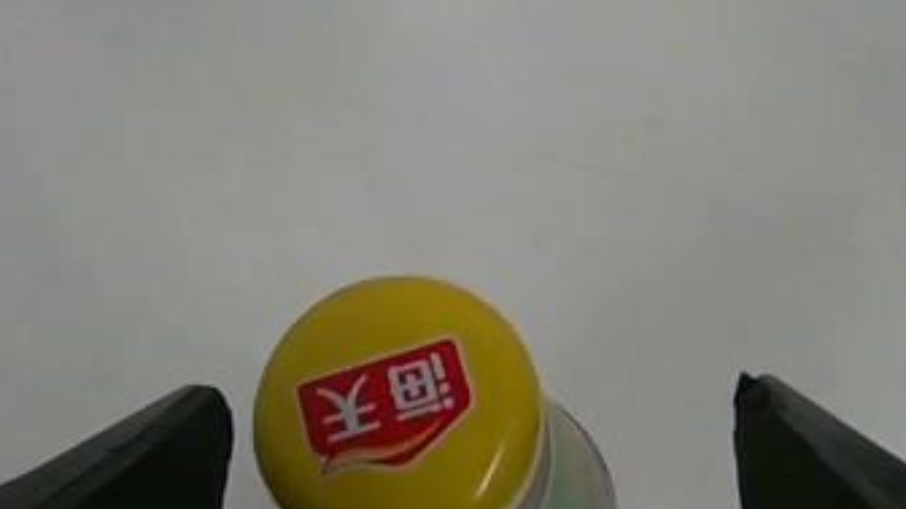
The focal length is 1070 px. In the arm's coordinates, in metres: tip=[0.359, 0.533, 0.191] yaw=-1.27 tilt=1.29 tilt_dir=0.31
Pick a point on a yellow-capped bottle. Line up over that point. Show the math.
Yellow-capped bottle: at (413, 448)
Where the gripper would land: (480, 403)
Gap right in the picture ≈ -0.005 m
Gap up in the picture ≈ -0.014 m
Picture right, in the arm's axes = (cos(yaw), sin(yaw)) = (cos(-1.27), sin(-1.27)) = (0.296, -0.955)
Picture up, in the arm's axes = (-sin(yaw), cos(yaw)) = (0.955, 0.296)
Move = gap right · picture right + gap up · picture up = -0.005 · (0.296, -0.955) + (-0.014) · (0.955, 0.296) = (-0.015, 0.001) m
Goal = tip + move = (0.359, 0.533) + (-0.015, 0.001) = (0.344, 0.534) m
Distance to move = √((-0.015)² + 0.001²) = 0.015 m
Lined up already (within 0.02 m)? 0.015 < 0.02, so yes
